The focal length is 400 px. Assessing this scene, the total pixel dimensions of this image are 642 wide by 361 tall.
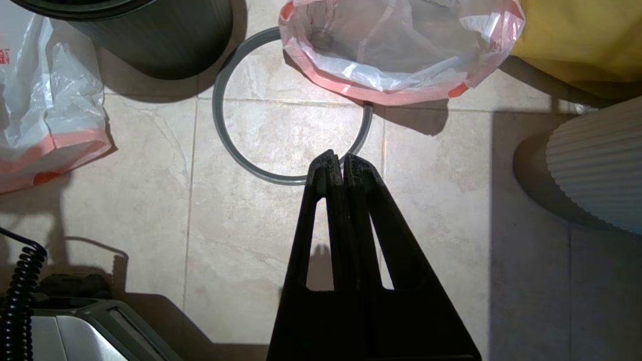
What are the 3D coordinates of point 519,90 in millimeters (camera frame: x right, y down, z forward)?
(327, -149, 664)

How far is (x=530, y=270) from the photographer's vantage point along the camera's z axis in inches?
25.46

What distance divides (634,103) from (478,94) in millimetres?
234

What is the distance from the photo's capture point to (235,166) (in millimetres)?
643

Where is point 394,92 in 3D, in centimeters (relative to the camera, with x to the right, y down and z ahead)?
(10.4, -12.5, 57.2)

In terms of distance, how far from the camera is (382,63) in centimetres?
62.3

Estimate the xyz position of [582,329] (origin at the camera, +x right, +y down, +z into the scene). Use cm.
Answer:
(41.9, 23.9, 64.3)

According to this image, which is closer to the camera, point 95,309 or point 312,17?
point 95,309

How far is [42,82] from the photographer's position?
582 millimetres

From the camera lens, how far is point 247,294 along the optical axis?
2.063ft

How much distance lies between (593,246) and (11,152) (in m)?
0.901

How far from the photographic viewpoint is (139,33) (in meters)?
0.449

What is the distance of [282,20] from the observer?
55.2 cm

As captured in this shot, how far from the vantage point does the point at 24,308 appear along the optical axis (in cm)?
36.6

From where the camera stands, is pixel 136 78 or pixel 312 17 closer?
pixel 312 17

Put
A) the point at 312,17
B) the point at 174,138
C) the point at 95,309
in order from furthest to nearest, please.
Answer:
1. the point at 174,138
2. the point at 312,17
3. the point at 95,309

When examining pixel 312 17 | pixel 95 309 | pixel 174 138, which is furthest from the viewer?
pixel 174 138

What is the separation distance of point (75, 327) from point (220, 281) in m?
0.268

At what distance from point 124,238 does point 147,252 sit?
43mm

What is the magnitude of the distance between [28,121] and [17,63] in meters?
0.086

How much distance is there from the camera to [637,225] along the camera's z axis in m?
0.495

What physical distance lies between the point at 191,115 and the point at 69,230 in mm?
268
